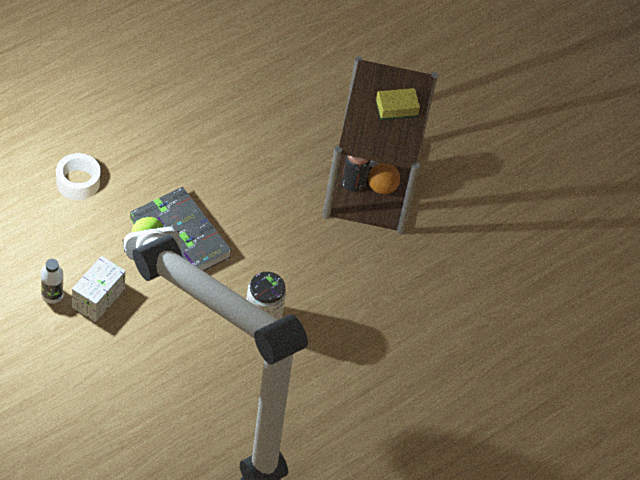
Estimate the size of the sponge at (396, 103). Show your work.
Real size ≈ 9.7 cm
Endpoints: (377, 105), (418, 102)
Apparent size = sqrt((418 - 377)^2 + (105 - 102)^2) = 41 px
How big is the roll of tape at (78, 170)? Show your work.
Real size ≈ 11.2 cm
Endpoints: (78, 154), (78, 199)
Apparent size = 199 - 154 = 45 px
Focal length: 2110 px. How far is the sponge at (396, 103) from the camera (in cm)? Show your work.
Distance = focal length * real size / apparent size = 2110 * 9.7 / 41 = 499.2 cm
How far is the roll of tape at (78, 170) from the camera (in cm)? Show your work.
Distance = focal length * real size / apparent size = 2110 * 11.2 / 45 = 525.2 cm
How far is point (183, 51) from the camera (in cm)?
534.4
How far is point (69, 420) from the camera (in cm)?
470.6
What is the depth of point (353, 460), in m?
4.720
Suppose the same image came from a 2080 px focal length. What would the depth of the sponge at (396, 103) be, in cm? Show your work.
Distance = focal length * real size / apparent size = 2080 * 9.7 / 41 = 492.1 cm
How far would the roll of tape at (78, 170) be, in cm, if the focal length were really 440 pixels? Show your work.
Distance = focal length * real size / apparent size = 440 * 11.2 / 45 = 109.5 cm
